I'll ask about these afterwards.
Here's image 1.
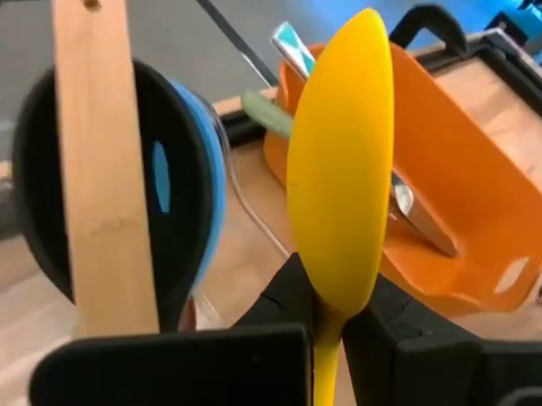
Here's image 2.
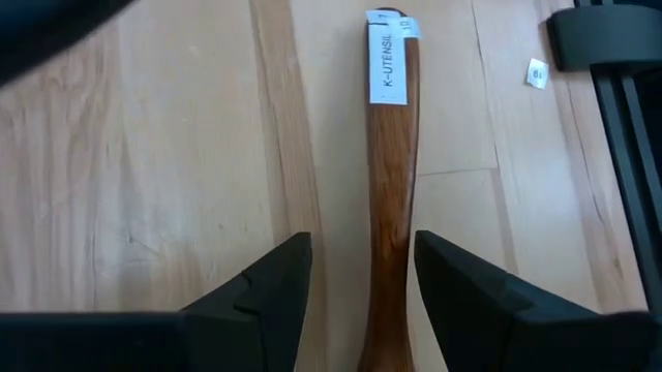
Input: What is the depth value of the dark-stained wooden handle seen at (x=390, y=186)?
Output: 10.5 centimeters
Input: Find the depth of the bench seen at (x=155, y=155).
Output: 10.8 centimeters
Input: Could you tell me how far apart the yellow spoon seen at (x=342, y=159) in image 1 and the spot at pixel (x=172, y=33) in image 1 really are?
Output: 182.2 centimeters
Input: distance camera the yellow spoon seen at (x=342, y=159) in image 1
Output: 6.4 centimeters
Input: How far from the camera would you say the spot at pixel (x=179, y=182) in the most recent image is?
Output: 10.8 centimeters
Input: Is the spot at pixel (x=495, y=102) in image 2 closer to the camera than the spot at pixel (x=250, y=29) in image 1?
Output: Yep
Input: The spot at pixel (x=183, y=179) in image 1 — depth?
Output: 12.6 centimeters
